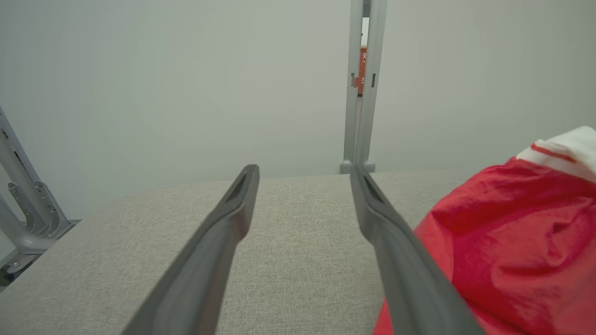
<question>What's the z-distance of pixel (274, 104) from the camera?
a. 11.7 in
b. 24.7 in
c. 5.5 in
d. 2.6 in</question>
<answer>b</answer>
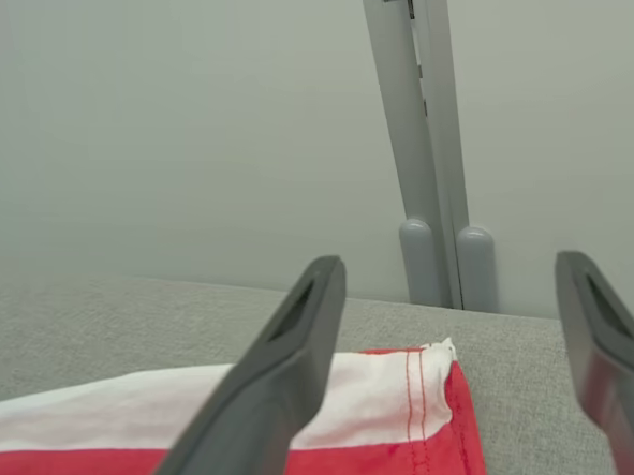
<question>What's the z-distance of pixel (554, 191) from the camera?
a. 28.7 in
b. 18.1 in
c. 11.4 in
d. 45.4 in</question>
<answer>b</answer>
